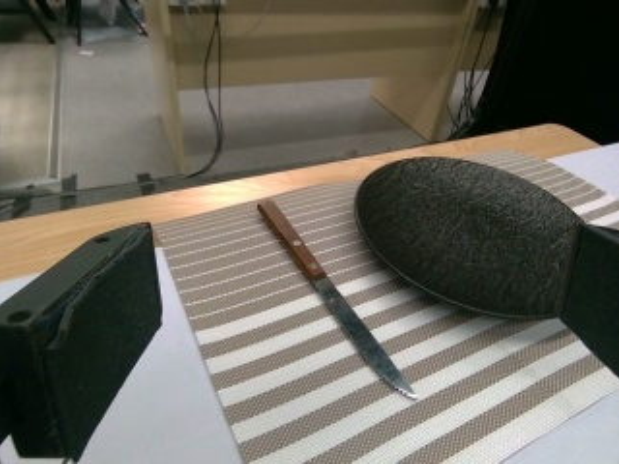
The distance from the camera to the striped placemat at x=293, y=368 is 10 inches.
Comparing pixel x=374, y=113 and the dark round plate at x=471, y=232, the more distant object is pixel x=374, y=113.
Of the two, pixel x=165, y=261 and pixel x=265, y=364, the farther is pixel x=165, y=261.
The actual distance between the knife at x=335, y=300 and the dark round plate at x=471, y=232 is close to 6 inches.
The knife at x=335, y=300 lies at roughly 12 inches from the camera.
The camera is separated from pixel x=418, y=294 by 13 inches.
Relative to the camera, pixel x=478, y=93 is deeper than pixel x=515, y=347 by 72 inches.
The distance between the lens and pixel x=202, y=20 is 53 inches.
